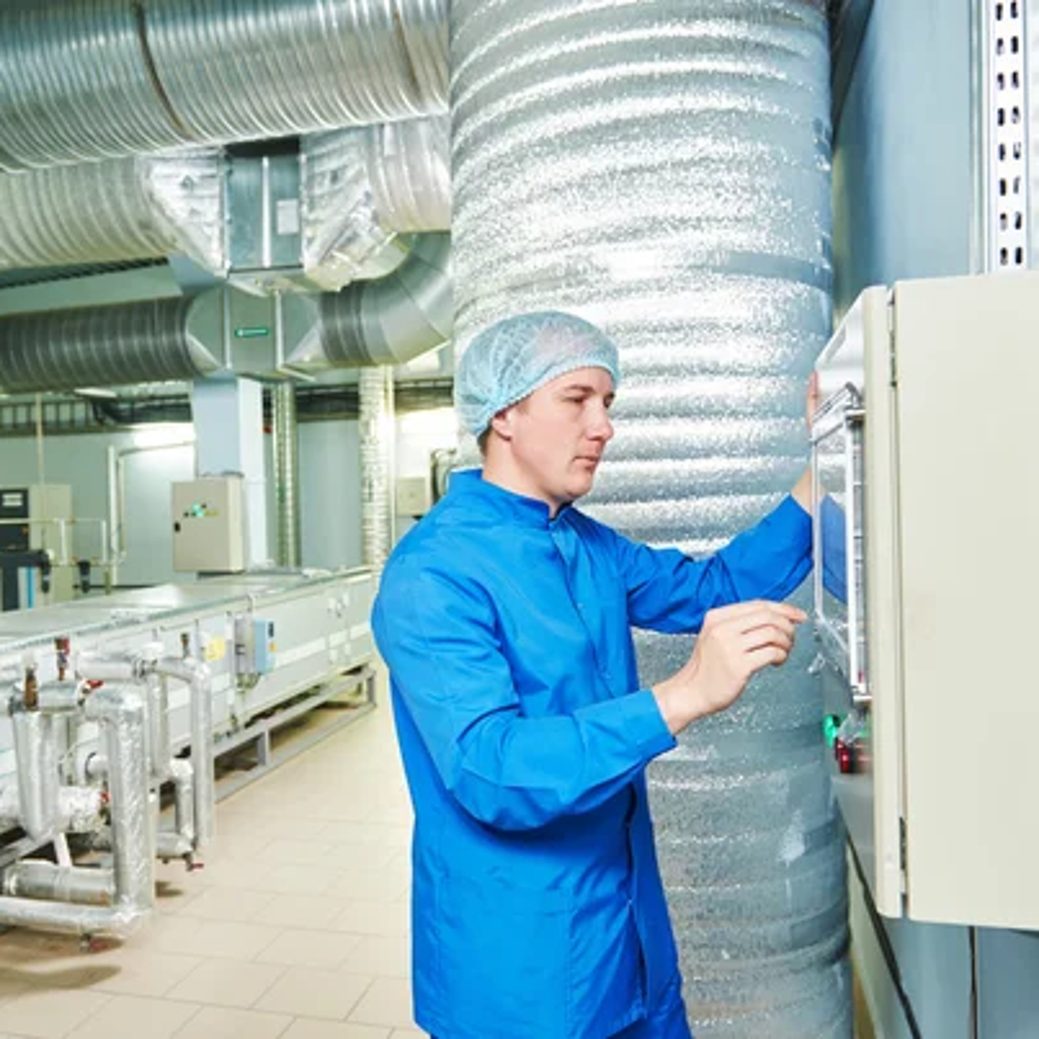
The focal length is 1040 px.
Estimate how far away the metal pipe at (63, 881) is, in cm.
289.8
